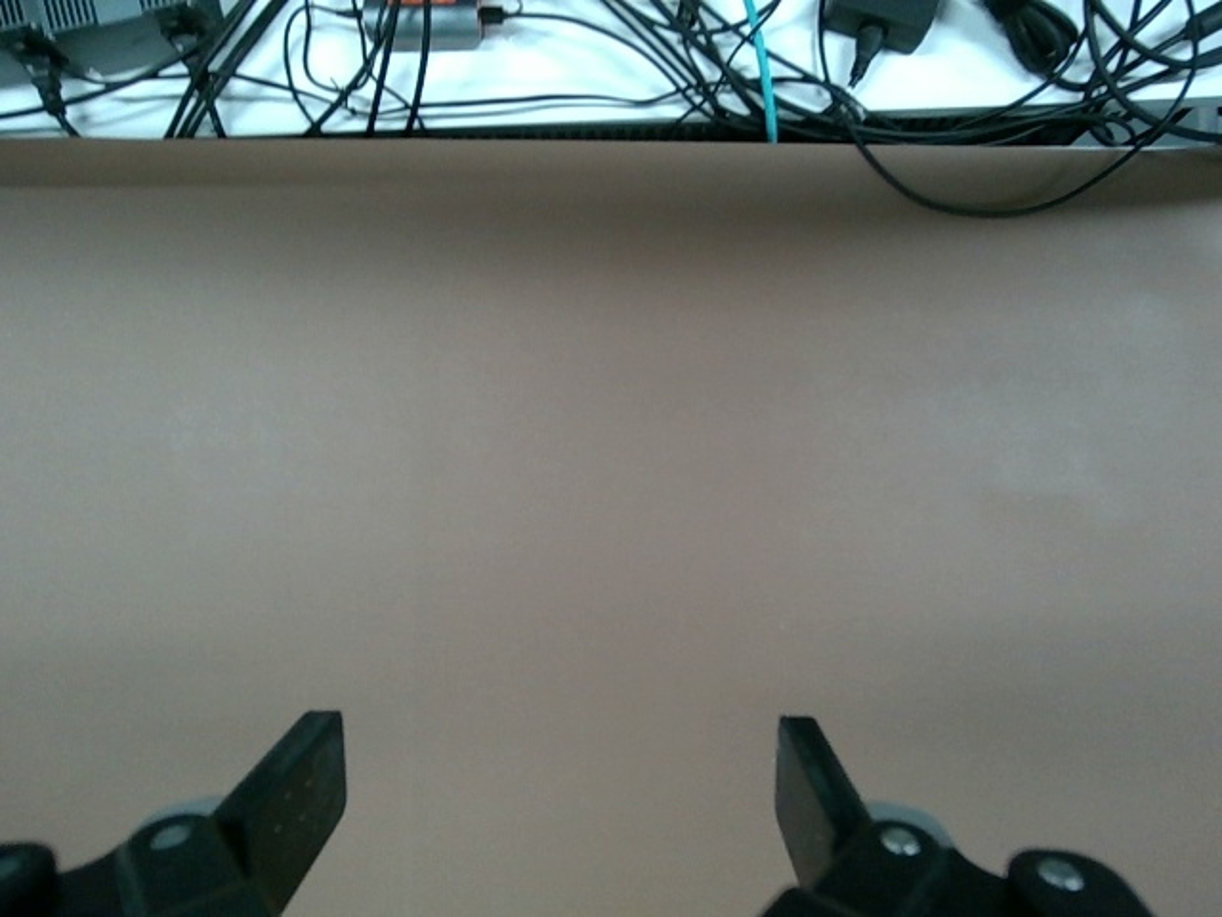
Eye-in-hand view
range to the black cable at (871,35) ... 61 centimeters.
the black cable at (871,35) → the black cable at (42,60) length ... 68 centimeters.
